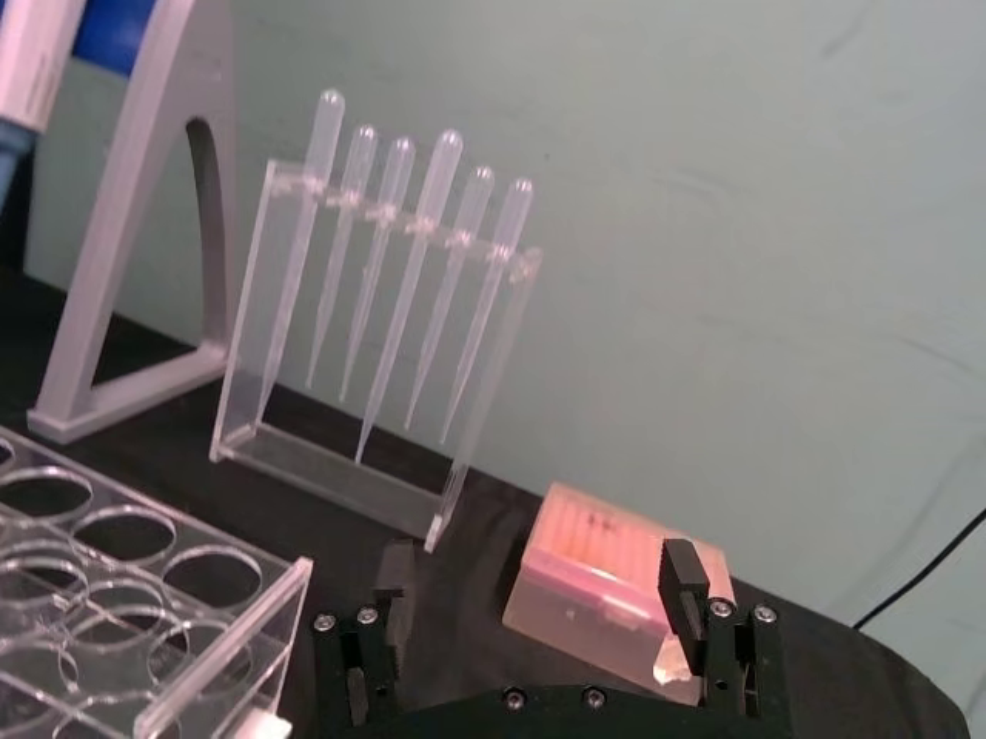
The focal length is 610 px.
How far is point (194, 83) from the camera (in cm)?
34.8
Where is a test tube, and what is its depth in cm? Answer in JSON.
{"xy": [447, 153], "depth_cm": 32.2}
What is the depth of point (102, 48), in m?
0.340
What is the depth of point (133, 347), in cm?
50.3
